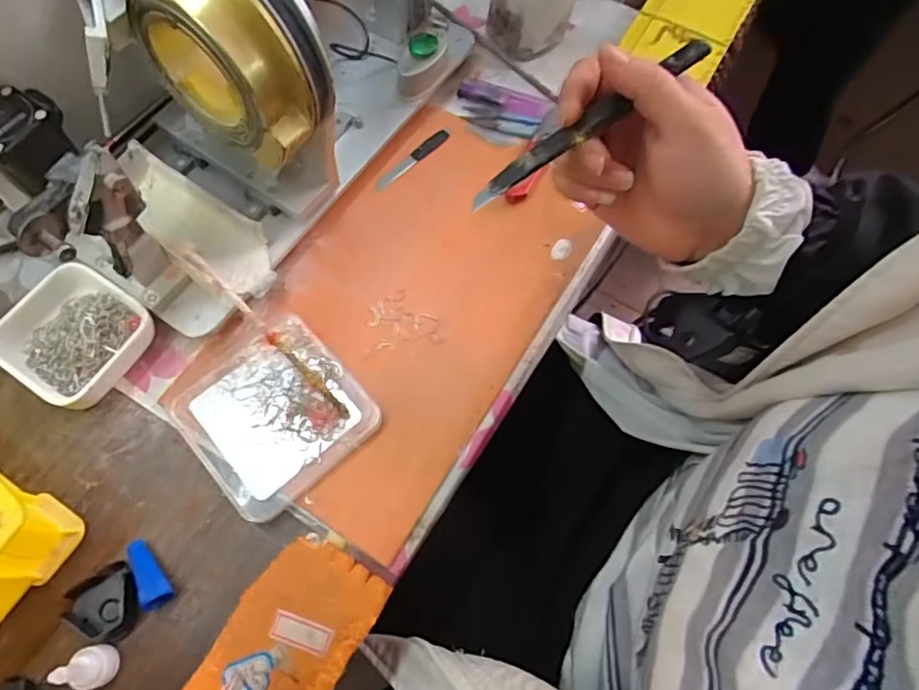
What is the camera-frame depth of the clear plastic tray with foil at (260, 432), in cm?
37.7
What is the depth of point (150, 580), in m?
0.330
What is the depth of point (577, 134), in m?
0.276
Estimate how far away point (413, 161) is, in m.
0.460
